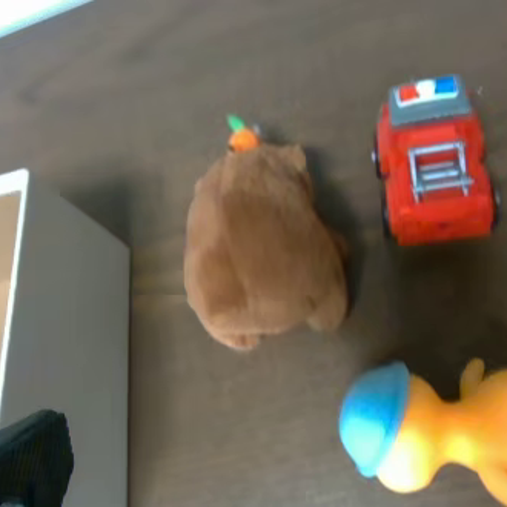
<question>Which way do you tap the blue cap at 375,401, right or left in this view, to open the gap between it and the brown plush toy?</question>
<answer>Right</answer>
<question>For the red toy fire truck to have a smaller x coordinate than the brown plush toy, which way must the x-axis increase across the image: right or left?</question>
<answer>Left</answer>
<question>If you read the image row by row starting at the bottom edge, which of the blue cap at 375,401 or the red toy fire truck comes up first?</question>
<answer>The blue cap</answer>
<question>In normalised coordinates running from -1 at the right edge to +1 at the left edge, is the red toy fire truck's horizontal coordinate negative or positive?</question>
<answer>Negative</answer>
